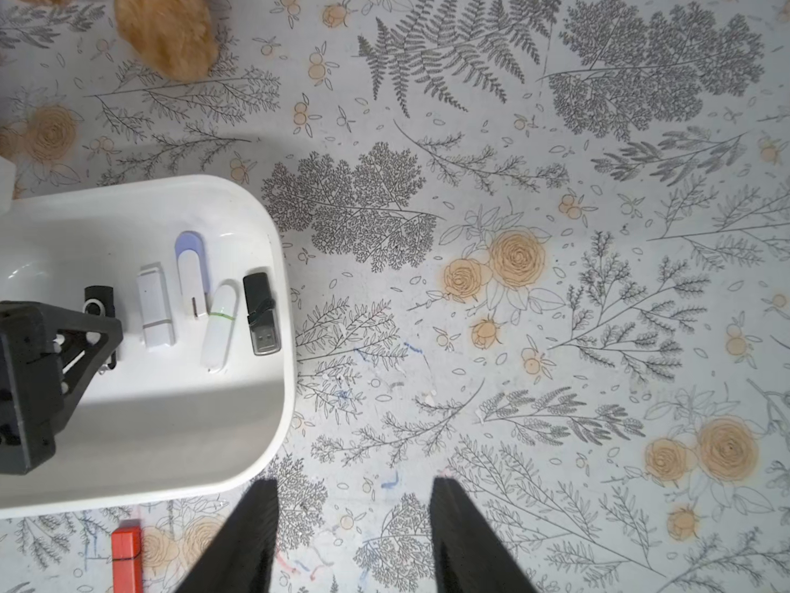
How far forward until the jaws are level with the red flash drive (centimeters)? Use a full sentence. Moving straight along its axis, the tool tip reaches the level of the red flash drive after 8.0 centimeters.
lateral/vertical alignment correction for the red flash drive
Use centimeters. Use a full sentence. Centering the claw on the red flash drive means moving it 15.7 centimeters to the left and 18.3 centimeters down.
